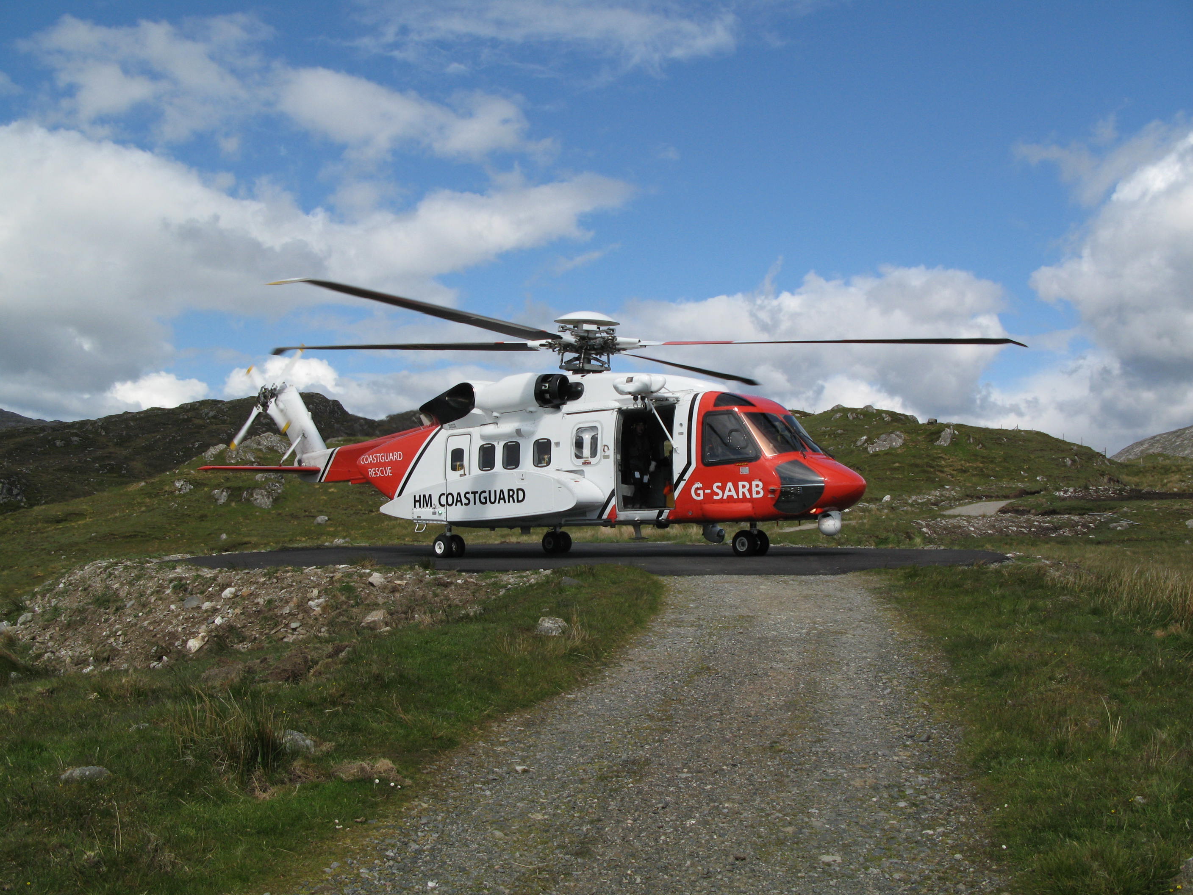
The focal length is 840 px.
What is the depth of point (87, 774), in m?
6.012
